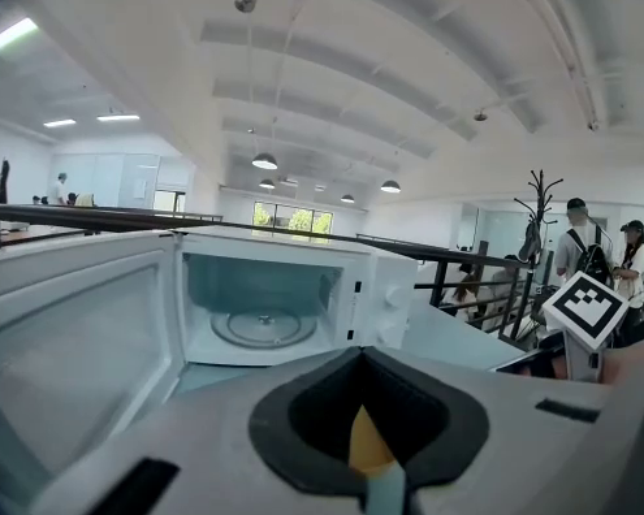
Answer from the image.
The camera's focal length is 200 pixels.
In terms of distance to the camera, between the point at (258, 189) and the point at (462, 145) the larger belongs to the point at (258, 189).
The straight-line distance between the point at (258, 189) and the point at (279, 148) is 4 ft.
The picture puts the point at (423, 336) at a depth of 2 ft.
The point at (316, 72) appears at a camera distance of 8 ft.
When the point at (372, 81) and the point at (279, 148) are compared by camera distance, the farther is the point at (279, 148).
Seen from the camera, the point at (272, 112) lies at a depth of 12 ft.
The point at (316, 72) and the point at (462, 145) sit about 12 ft from each other.
